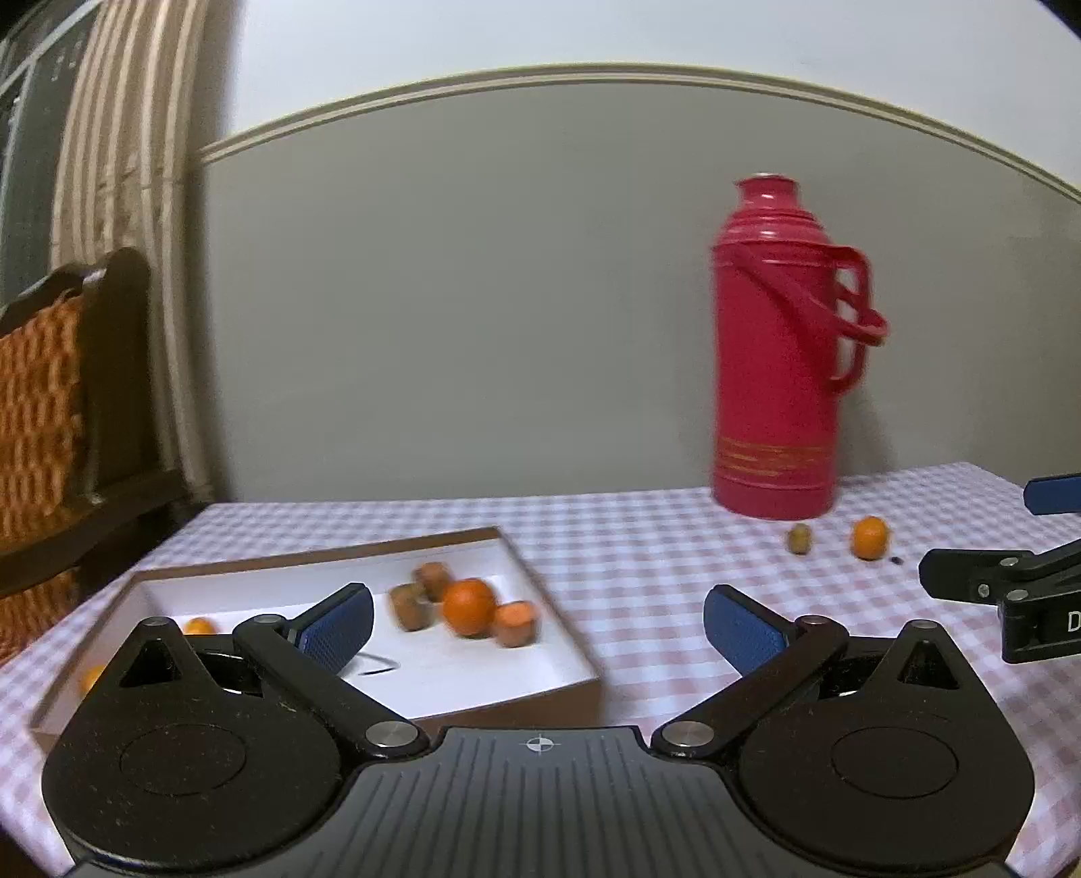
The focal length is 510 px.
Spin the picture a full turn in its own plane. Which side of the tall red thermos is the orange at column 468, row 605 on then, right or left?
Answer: Left
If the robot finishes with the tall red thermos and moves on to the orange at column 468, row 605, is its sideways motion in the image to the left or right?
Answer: Left
